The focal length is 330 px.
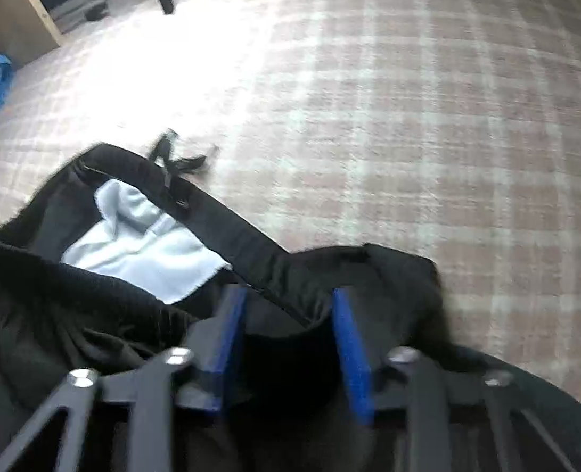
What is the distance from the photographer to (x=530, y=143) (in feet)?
0.529

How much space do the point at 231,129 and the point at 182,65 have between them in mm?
110

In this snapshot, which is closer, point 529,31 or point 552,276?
point 552,276

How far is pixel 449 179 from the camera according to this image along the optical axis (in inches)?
6.83

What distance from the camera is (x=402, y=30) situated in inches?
8.26

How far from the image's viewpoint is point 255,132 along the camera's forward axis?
0.221 m

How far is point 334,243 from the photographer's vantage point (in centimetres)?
18.5

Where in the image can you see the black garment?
(76,322)

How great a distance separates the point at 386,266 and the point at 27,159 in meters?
0.456

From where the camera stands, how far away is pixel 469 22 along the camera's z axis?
19.4 cm

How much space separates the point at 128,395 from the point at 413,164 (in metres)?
0.181

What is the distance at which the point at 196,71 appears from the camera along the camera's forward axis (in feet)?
0.854

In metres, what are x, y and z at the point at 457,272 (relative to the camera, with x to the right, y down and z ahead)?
(0.090, 0.021, 0.160)

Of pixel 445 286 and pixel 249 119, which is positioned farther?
pixel 249 119

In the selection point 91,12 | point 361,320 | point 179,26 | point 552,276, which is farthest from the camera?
point 91,12

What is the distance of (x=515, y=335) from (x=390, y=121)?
15.0 cm

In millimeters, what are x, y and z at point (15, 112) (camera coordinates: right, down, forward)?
(-508, -213, 410)

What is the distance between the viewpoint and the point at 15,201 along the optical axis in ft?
1.034
